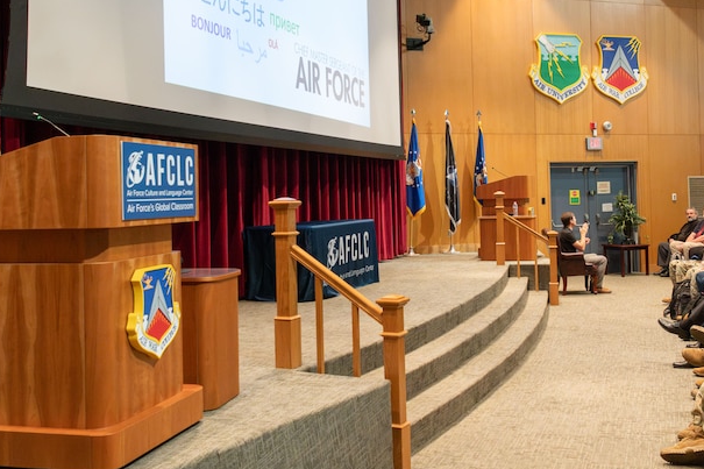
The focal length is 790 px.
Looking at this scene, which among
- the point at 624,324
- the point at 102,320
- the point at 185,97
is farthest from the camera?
the point at 624,324

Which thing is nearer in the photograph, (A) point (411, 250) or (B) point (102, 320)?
(B) point (102, 320)

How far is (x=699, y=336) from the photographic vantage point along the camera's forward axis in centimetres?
609

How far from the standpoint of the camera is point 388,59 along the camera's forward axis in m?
9.16

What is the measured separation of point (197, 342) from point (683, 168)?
11924mm

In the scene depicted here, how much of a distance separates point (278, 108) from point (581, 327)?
3816 mm

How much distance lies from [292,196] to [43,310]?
18.2ft

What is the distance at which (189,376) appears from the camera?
2859mm

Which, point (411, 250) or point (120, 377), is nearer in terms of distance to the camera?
point (120, 377)

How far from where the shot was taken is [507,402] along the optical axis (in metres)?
5.15

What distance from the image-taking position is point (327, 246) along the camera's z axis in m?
5.99

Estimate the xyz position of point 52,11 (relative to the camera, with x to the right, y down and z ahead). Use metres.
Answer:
(-1.51, -1.13, 3.96)

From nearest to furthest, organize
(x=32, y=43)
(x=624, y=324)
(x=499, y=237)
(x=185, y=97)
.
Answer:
(x=32, y=43) < (x=185, y=97) < (x=624, y=324) < (x=499, y=237)

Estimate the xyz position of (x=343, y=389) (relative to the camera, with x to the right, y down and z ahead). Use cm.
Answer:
(-3, 63, 332)

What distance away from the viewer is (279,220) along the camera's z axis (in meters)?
3.90

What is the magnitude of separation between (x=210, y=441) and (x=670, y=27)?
12485mm

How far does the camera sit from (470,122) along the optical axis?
1207 centimetres

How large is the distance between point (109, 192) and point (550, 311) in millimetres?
7471

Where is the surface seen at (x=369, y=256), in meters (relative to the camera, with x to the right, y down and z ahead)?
(0.15, 0.19, 6.91)

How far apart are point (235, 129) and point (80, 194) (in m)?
3.56

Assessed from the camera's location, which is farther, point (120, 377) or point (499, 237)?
point (499, 237)

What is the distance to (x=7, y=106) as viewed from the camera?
3745 mm

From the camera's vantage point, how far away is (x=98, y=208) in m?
2.11
